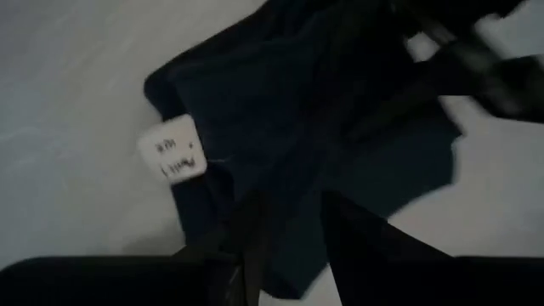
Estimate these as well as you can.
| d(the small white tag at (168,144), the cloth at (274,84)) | 9 cm |
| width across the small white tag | 4 cm |
